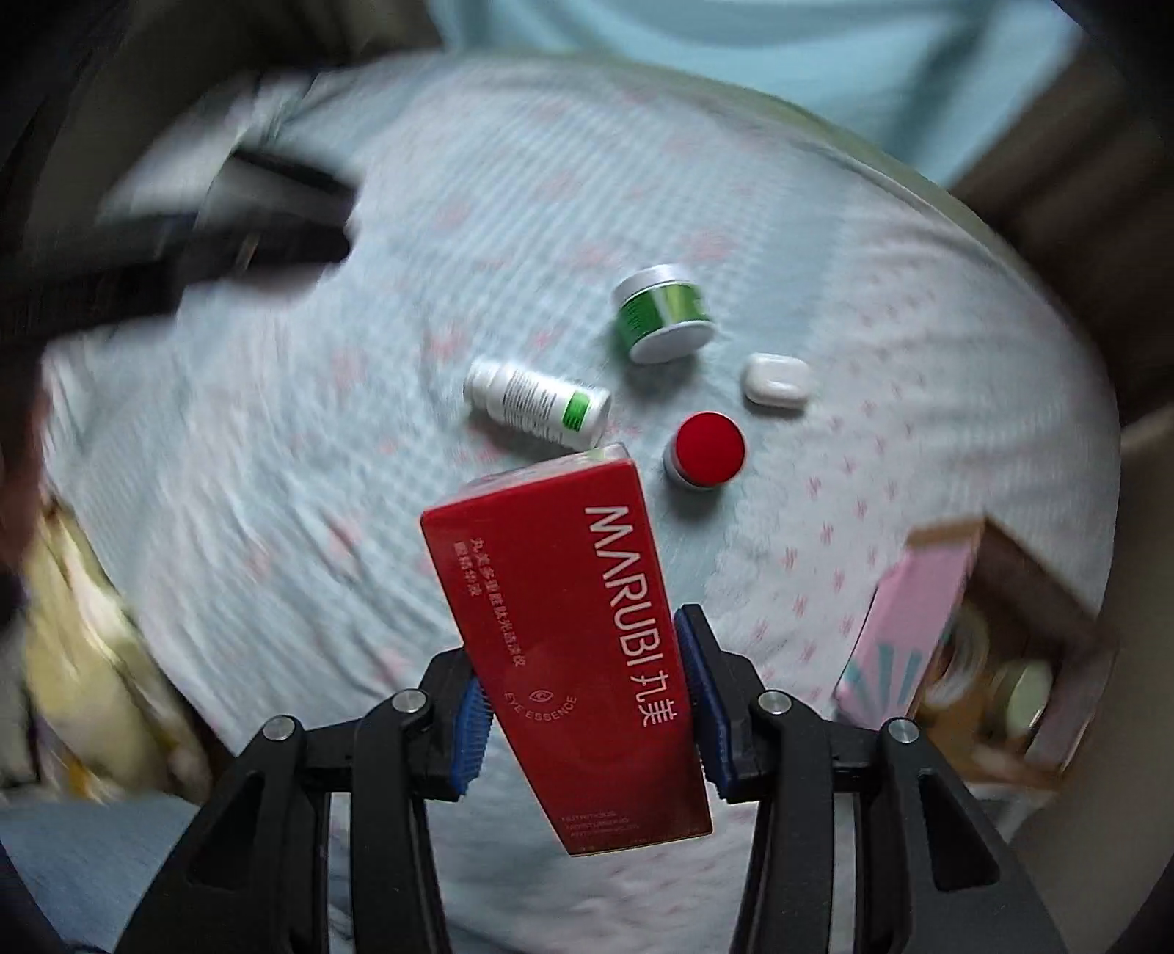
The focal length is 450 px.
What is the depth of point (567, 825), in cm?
9.0
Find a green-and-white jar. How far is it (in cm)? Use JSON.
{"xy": [665, 314], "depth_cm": 31.9}
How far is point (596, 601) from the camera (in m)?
0.081
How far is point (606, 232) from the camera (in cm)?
40.0
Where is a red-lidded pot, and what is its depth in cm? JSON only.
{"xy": [706, 450], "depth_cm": 32.5}
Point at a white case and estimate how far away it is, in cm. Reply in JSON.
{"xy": [776, 380], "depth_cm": 35.9}
